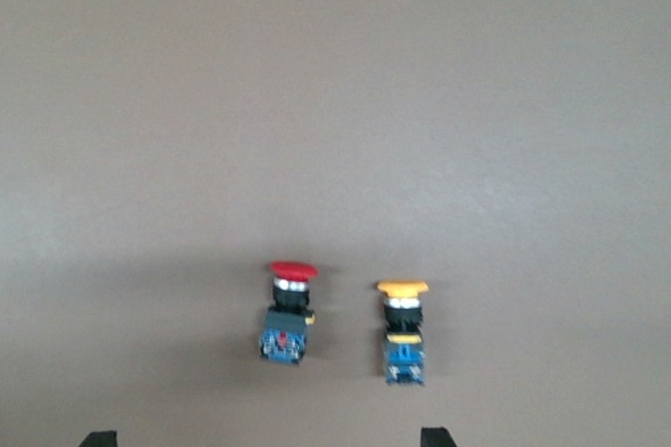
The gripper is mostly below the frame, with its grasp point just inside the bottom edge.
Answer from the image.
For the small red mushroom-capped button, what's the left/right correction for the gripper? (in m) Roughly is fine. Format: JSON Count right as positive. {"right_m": 0.01}
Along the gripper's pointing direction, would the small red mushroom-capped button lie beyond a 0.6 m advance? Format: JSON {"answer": false}
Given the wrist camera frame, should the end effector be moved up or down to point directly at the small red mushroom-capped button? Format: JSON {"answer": "up"}
